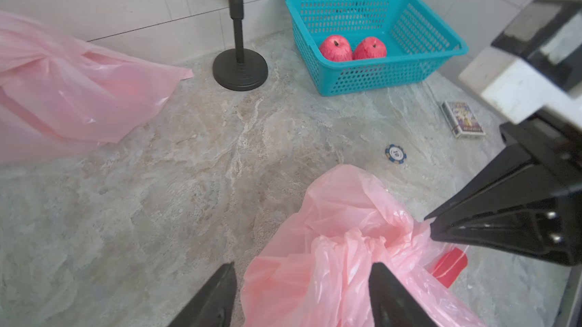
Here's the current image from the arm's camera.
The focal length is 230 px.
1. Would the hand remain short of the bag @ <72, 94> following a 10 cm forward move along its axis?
Yes
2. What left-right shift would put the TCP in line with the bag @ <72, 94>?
26.4 cm left
